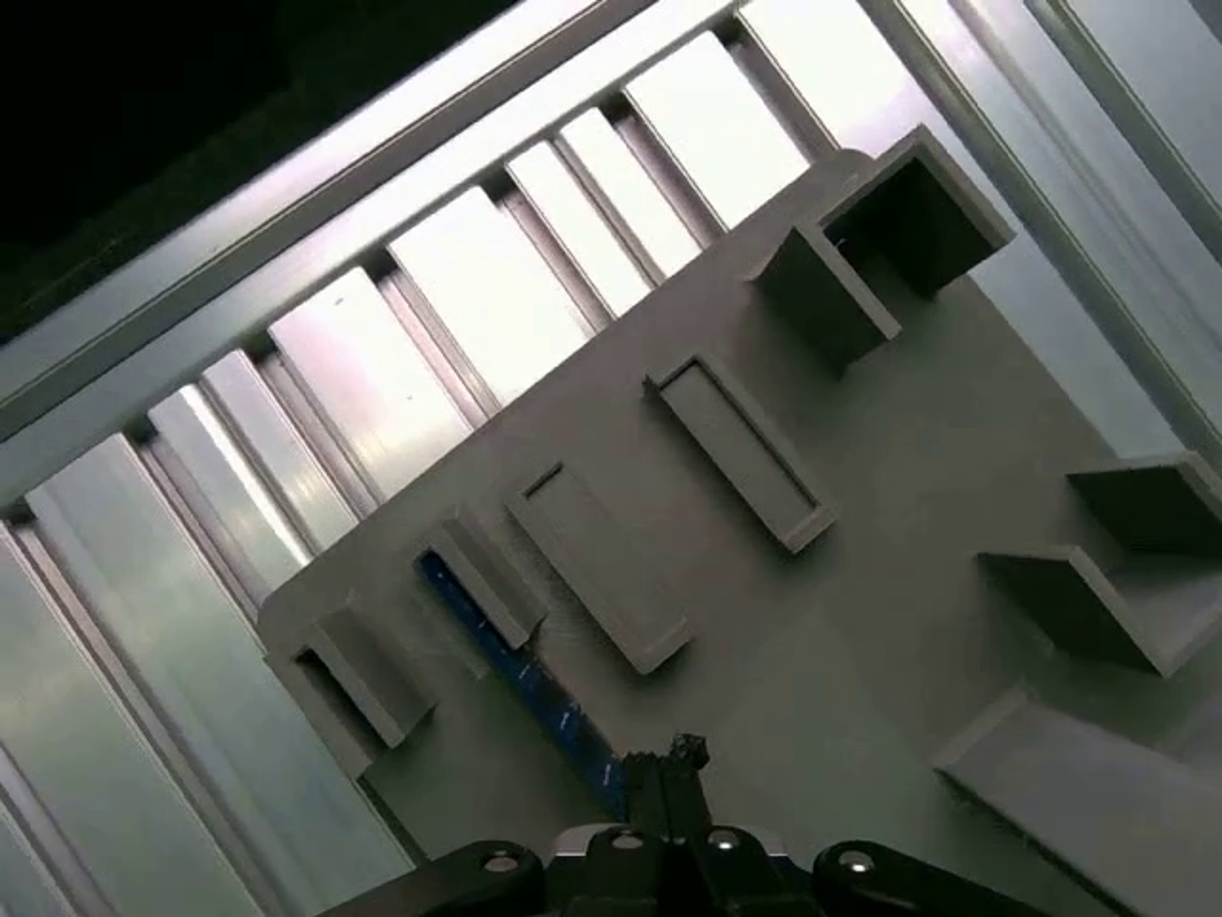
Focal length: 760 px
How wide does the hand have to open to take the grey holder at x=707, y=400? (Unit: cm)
1.7 centimetres
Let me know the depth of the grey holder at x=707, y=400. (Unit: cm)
19.0 centimetres
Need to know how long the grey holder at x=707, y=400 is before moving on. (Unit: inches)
2.1 inches
